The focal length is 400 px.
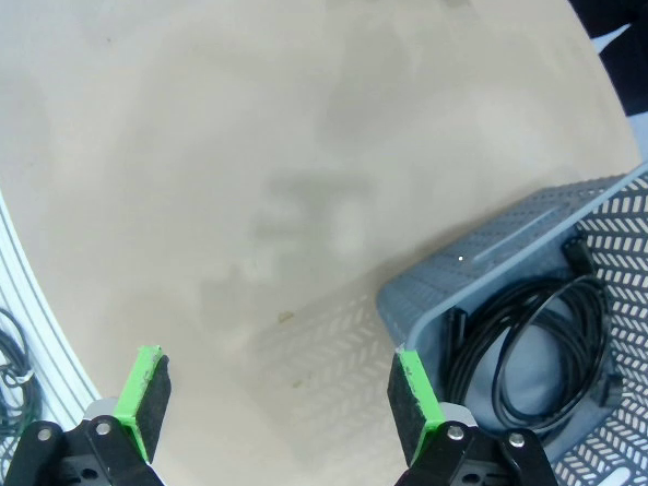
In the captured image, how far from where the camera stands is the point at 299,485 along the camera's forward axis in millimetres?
323

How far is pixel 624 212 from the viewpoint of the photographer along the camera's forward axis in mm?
250

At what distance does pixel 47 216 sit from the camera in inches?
11.35

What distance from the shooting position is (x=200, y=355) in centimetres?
30.7

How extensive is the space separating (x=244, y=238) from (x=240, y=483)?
22.8 centimetres

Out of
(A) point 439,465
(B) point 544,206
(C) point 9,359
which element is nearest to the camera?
(A) point 439,465

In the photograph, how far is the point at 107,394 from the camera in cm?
30.3

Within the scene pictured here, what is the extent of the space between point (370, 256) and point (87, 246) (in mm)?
236

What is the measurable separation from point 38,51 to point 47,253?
19.3 centimetres

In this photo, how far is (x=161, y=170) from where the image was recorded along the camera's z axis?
29.5cm

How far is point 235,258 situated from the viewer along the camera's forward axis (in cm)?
30.4

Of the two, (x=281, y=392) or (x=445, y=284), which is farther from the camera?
(x=281, y=392)

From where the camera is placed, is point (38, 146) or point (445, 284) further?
point (38, 146)

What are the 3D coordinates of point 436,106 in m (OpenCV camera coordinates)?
(0.093, -0.113, 0.308)

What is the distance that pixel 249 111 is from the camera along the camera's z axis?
297 mm

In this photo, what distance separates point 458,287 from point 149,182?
0.791ft

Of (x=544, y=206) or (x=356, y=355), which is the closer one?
(x=544, y=206)

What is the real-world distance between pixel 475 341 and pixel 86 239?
332 mm

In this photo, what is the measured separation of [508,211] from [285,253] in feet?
0.631

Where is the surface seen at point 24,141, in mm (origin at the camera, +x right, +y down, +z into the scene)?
(-273, -94, 281)

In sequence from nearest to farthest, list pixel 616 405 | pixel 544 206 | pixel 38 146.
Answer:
pixel 544 206 → pixel 38 146 → pixel 616 405

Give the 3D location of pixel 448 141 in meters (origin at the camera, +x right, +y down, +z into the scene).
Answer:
(0.103, -0.084, 0.311)

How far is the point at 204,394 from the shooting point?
1.018 feet
